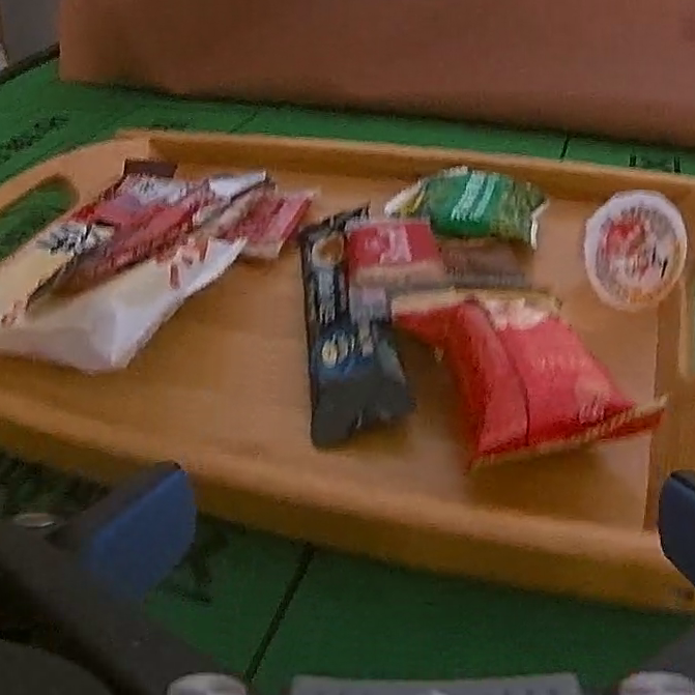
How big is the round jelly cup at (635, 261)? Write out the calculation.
True size ≈ 4.9 cm
Opposite edges: (635, 191), (635, 309)
Size in the image = 309 − 191 = 118 px
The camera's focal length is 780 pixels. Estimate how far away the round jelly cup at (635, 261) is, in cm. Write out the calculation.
Distance = focal length × true size ÷ size in the image = 780 × 4.9 ÷ 118 = 32.4 cm
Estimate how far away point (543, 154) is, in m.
0.498
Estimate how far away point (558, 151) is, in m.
0.502
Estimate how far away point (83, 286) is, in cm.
28.4
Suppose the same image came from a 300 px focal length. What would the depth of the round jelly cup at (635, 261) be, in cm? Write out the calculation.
Distance = focal length × true size ÷ size in the image = 300 × 4.9 ÷ 118 = 12.5 cm
